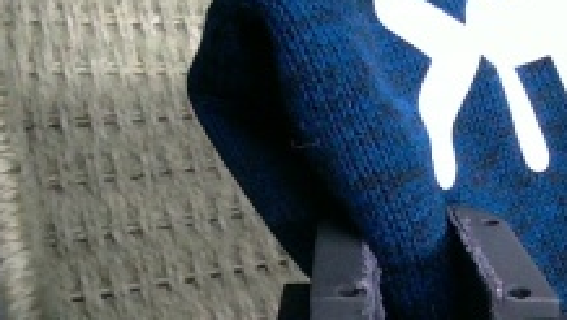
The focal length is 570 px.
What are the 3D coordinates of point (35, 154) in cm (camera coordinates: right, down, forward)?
(-9.8, -0.1, 24.2)

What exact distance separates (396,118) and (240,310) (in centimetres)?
16.3

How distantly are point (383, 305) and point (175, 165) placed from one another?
18.0cm

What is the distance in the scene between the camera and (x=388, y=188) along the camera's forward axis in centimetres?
9.0

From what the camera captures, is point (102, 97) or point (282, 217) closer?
point (282, 217)

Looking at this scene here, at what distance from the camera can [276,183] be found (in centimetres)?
11.1

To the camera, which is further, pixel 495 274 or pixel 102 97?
pixel 102 97

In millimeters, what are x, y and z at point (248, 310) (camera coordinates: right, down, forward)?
(-14, 64, 237)

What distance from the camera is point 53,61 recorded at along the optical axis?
26.5 centimetres

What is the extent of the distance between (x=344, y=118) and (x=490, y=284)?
35mm

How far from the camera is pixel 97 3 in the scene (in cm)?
28.6

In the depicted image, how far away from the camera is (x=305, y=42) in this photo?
93mm

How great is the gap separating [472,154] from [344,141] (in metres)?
0.034

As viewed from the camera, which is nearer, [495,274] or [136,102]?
[495,274]

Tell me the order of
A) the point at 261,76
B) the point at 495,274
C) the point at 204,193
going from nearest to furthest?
the point at 495,274
the point at 261,76
the point at 204,193

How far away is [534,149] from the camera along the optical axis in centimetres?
11.4

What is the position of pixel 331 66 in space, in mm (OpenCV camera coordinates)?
(8, -15, 92)

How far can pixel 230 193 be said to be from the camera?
26.0 cm

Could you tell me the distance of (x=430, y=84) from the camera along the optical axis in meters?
0.107

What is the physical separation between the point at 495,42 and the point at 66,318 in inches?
7.02

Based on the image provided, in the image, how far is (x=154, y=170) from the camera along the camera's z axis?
25.4cm

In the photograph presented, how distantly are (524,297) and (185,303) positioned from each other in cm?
17.9

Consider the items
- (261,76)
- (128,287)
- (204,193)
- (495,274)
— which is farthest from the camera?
(204,193)
